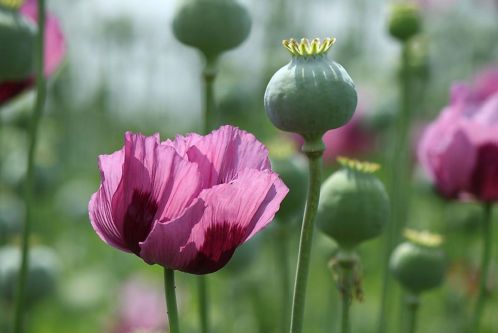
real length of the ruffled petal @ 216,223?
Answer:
Approximately 0.070 m
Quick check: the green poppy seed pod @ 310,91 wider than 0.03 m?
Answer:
Yes
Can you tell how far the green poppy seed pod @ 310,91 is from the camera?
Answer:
Approximately 0.457 m
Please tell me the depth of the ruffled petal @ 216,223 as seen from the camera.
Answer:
Approximately 0.465 m
